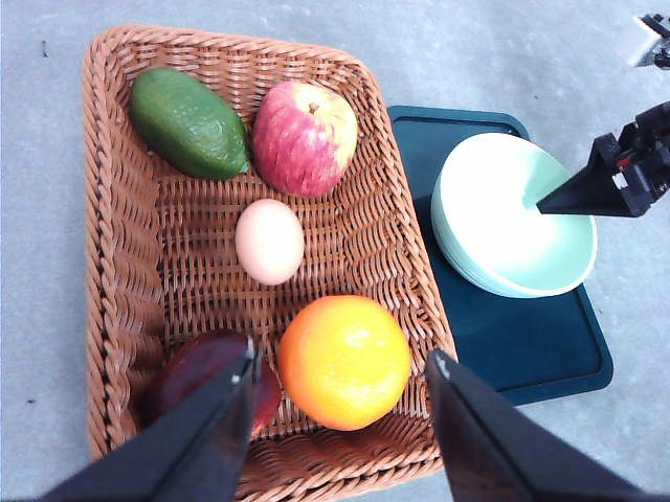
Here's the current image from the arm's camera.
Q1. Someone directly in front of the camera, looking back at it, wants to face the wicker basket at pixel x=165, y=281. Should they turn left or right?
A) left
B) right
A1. B)

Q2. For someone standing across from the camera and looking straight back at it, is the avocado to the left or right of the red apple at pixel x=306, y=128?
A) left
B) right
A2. B)

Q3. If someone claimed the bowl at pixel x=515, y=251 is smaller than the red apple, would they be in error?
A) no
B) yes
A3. B)

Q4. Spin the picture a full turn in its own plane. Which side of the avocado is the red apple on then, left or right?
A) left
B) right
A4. B)

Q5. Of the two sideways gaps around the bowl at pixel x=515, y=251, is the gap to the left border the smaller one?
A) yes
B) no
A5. B)

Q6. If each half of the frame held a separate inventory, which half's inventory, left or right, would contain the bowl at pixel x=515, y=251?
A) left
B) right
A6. B)

